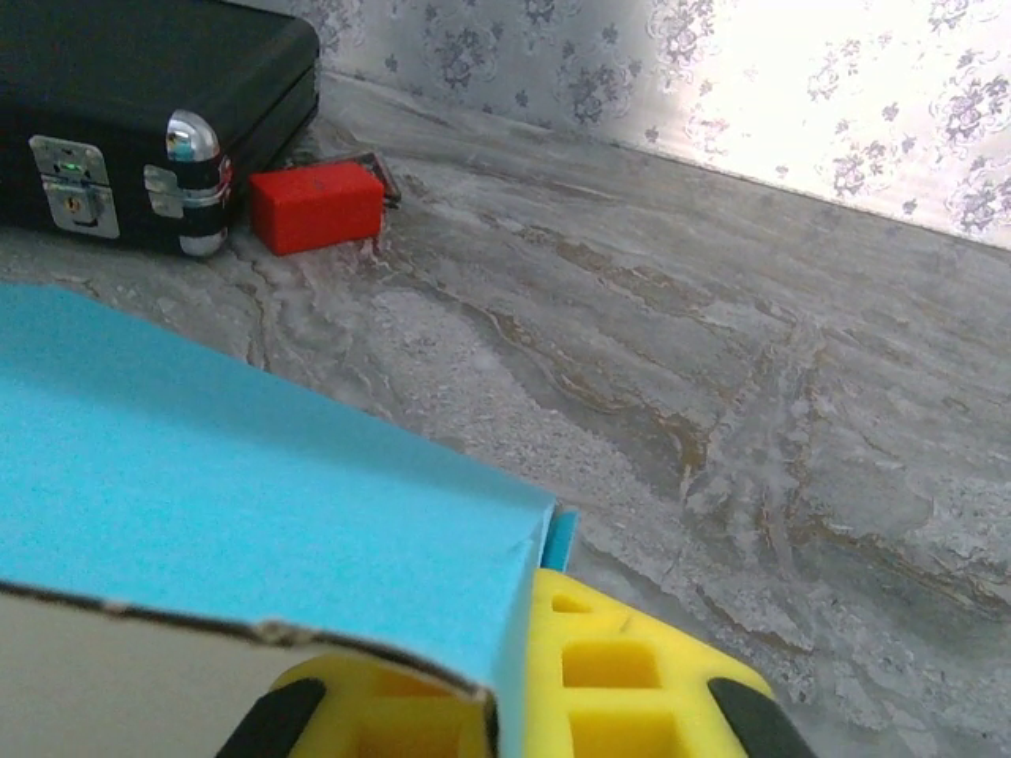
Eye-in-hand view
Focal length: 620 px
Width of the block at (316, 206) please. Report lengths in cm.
Approximately 4.0 centimetres
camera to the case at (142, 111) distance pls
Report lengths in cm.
Approximately 24.7 centimetres
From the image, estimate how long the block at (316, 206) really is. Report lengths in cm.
Approximately 6.6 centimetres
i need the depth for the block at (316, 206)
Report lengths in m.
Approximately 0.299 metres
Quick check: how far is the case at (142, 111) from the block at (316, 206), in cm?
Approximately 7.9 centimetres
